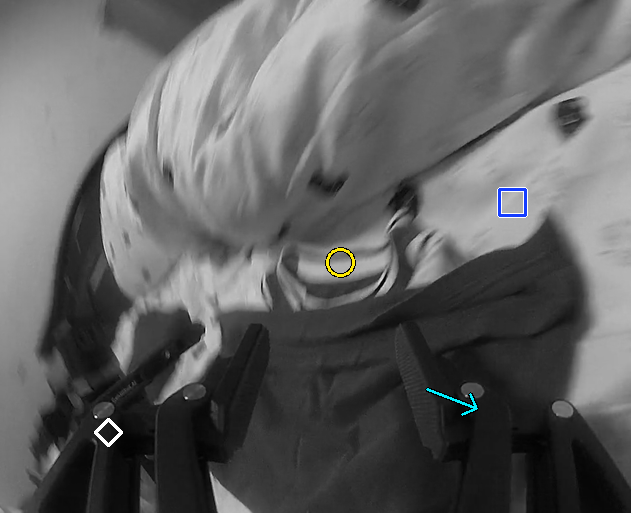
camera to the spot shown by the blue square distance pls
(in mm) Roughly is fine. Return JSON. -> {"estimate_mm": 153}
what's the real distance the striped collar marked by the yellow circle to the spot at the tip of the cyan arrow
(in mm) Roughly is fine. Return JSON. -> {"estimate_mm": 202}
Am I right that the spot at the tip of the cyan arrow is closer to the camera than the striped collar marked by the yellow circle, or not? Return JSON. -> {"estimate": true}
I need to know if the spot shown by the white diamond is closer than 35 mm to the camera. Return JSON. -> {"estimate": false}
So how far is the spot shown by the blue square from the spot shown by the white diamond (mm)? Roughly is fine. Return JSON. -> {"estimate_mm": 202}
